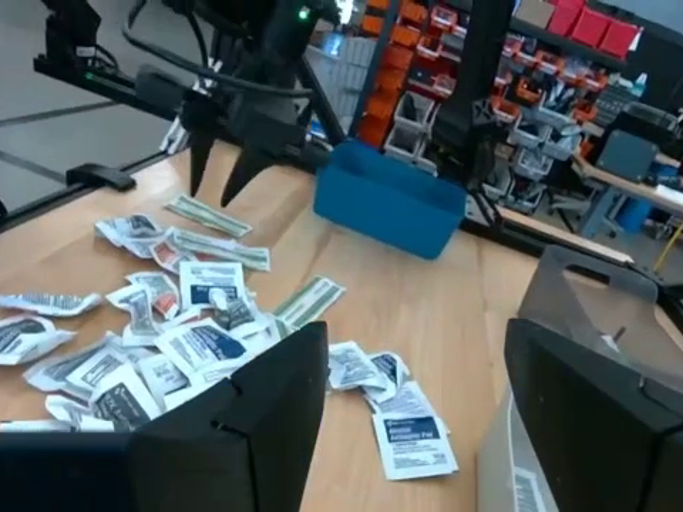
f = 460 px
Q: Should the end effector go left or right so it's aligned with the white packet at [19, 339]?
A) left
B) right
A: A
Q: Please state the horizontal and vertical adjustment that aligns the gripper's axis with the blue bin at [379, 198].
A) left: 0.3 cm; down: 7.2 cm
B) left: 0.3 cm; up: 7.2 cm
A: A
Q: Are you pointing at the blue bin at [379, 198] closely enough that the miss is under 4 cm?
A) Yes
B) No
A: B
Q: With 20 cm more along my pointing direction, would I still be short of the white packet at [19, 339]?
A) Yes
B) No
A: B
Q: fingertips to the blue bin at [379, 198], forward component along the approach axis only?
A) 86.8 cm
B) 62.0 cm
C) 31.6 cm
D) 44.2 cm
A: D
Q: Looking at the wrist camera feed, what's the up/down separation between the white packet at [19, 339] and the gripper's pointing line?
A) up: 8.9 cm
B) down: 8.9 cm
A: B
